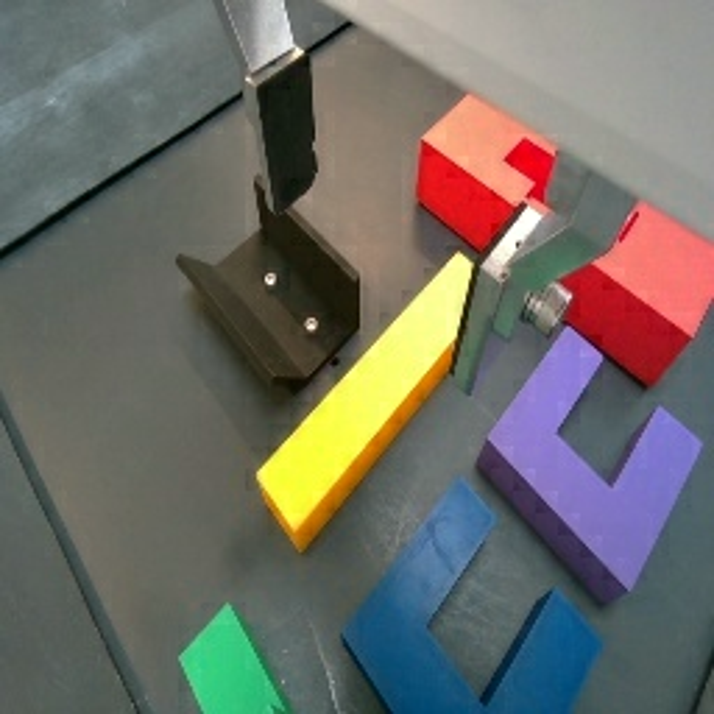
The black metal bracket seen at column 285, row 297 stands 1.8 inches high.
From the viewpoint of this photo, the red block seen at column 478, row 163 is 14.2 inches away.
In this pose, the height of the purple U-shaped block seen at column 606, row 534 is 1.2 inches.
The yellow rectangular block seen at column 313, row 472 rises 1.5 inches from the tabletop.
